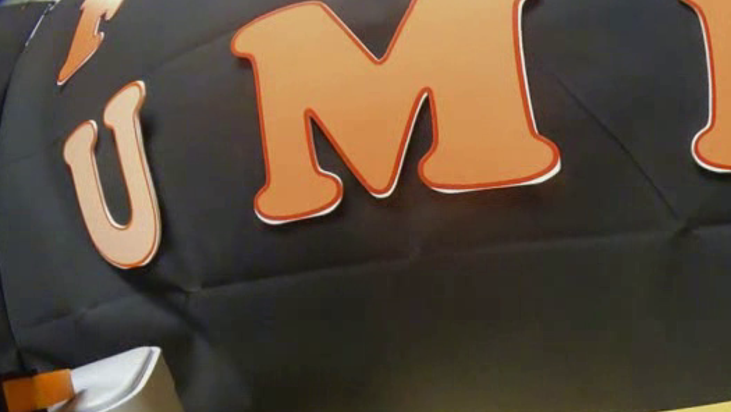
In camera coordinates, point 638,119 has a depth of 427 millimeters.
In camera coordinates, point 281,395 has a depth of 615 millimeters.
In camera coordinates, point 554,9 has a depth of 436 millimeters.
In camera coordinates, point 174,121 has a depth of 590 millimeters.
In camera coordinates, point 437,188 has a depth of 497 millimeters.
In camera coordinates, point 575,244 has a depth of 464 millimeters.
